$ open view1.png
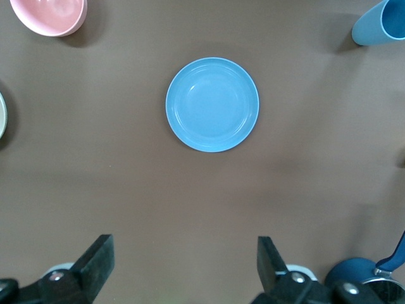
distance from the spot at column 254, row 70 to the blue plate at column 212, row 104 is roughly 116 mm
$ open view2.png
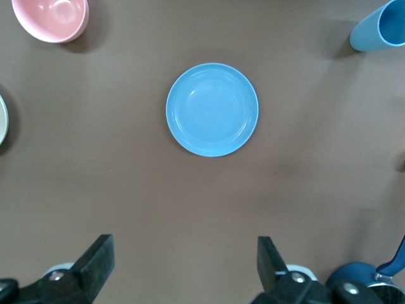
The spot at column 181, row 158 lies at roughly 570 mm from the camera.
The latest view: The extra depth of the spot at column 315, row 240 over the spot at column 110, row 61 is 87 mm.
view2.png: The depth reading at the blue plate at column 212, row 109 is 545 mm.
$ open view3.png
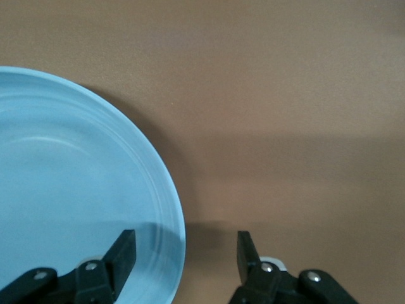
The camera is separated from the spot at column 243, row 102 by 156 mm.
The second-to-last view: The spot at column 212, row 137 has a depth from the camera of 557 mm.
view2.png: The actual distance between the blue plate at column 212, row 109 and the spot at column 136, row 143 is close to 188 mm.
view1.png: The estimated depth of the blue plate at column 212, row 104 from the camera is 540 mm.
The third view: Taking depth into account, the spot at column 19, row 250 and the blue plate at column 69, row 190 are 59 mm apart.
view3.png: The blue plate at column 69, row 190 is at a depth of 163 mm.
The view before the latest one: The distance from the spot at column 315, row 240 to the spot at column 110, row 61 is 643 mm.
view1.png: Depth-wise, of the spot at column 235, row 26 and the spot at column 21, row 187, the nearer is the spot at column 235, row 26.
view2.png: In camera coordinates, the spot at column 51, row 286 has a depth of 99 mm.
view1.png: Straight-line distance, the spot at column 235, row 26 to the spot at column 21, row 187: 618 mm.
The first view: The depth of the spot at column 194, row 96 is 536 mm.
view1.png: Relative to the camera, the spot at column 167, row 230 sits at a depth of 611 mm.
